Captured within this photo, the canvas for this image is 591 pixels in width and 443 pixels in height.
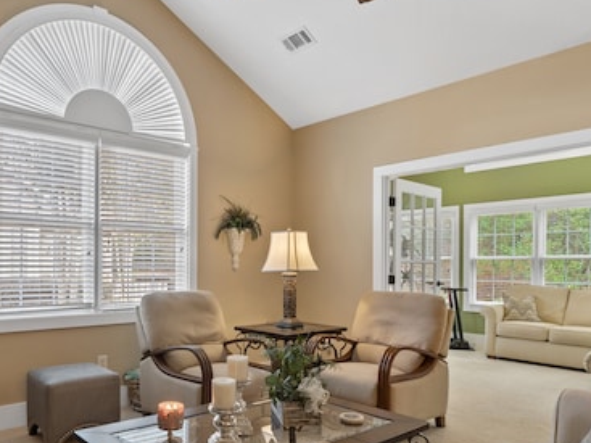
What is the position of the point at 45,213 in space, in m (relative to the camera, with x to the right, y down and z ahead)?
(-1.86, -0.06, 3.48)

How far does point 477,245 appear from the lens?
313 inches

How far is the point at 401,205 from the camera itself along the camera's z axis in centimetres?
491

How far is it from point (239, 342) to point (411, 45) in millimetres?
2618

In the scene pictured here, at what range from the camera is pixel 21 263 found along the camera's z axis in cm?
333

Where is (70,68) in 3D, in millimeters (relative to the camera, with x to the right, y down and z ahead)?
(-1720, -1161, 3685)

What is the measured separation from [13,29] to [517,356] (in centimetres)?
636

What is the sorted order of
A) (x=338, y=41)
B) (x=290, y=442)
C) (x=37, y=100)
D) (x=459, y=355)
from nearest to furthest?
(x=290, y=442), (x=37, y=100), (x=338, y=41), (x=459, y=355)

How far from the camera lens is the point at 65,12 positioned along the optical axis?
12.0 feet

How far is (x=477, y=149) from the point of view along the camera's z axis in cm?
419

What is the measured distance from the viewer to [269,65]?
15.3 ft

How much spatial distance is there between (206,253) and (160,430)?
2.54m

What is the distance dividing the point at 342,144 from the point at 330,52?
975mm

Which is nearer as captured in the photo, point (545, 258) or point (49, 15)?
point (49, 15)

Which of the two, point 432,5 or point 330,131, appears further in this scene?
point 330,131

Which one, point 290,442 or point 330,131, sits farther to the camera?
point 330,131

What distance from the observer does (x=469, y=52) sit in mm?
4037

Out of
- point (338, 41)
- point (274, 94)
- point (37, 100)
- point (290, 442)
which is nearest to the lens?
point (290, 442)

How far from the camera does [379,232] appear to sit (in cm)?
472

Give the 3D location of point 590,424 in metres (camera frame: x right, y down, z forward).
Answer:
(1.14, 0.80, 2.08)

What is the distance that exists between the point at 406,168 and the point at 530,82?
42.3 inches

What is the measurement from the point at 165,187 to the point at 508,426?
10.7 feet

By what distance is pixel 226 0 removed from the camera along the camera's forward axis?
4.11 meters
